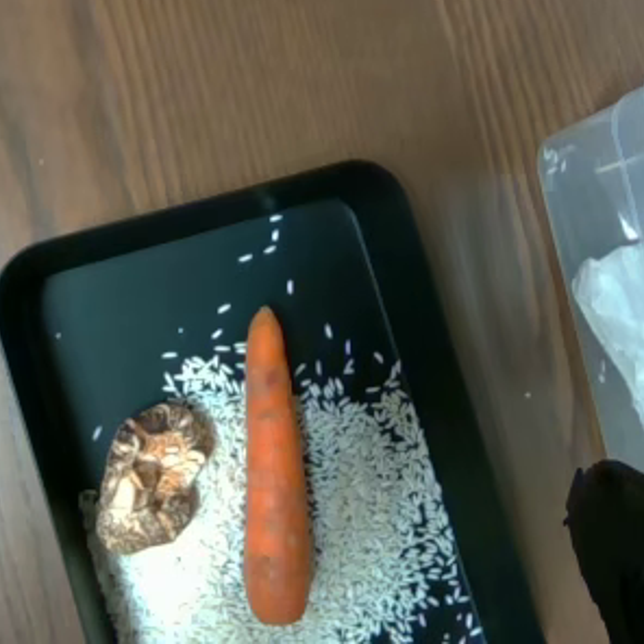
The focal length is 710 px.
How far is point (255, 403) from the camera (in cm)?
31.9
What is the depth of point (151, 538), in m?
0.29
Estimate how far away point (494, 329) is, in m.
0.37
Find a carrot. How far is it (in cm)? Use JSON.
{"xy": [275, 484], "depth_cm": 31.0}
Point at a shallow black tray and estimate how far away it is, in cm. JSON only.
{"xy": [107, 296], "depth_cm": 32.3}
